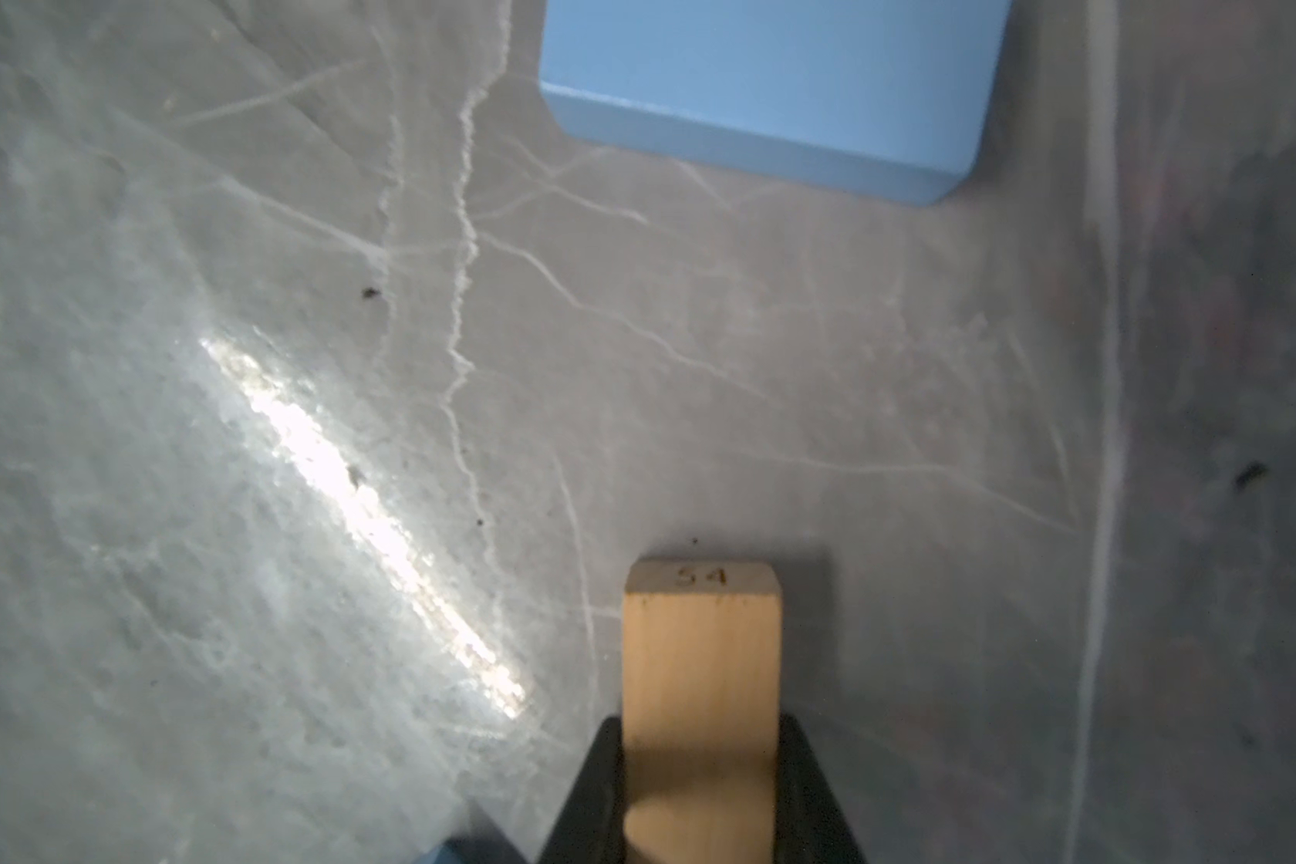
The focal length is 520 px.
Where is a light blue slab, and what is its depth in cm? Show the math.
Position in the image: (770, 87)
Edge pixels: (546, 102), (989, 102)
Size in pixels = 989 − 546 = 443 px
True size ≈ 5.8 cm
Depth = focal length × true size / size in pixels = 520 × 5.8 / 443 = 6.8 cm
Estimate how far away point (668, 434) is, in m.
0.09
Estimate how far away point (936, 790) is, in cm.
9.7
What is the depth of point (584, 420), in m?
0.09
